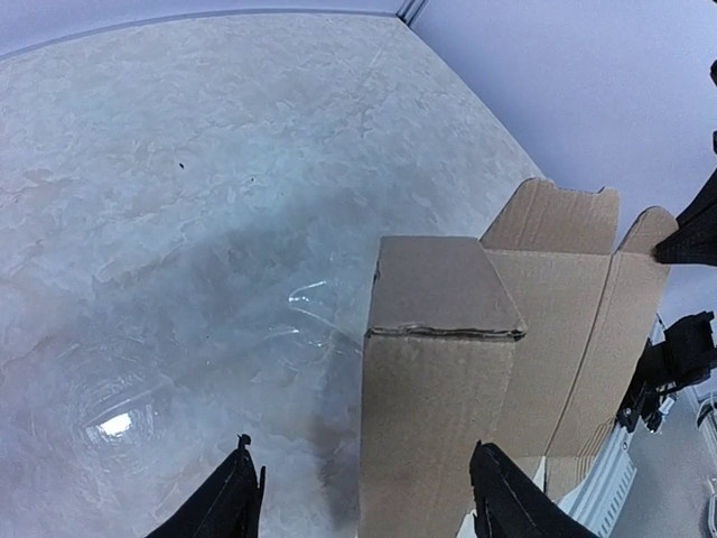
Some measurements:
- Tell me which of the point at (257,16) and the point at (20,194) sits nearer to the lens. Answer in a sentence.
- From the camera's viewpoint, the closer of the point at (257,16) and the point at (20,194) is the point at (20,194).
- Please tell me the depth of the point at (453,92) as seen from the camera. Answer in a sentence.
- The range from the camera to the point at (453,92) is 60.2 cm.
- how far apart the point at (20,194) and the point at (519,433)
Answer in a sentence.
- The 3D distance between the point at (20,194) and the point at (519,433) comes to 42.7 cm.
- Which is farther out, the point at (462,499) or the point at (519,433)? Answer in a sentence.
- When the point at (462,499) and the point at (519,433) are compared by camera distance, the farther is the point at (519,433).
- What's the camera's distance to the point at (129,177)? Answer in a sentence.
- The camera sees the point at (129,177) at a depth of 29.0 cm.
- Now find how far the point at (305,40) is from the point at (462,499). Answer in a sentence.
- The point at (462,499) and the point at (305,40) sit about 55.8 cm from each other.
